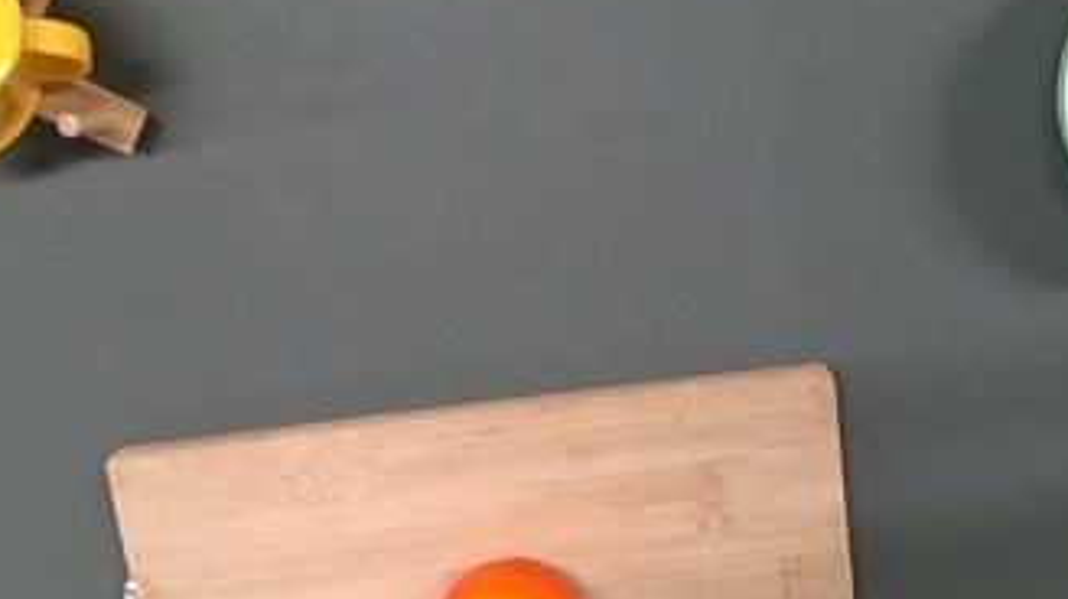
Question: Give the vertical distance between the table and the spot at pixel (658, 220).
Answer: ~0 millimeters

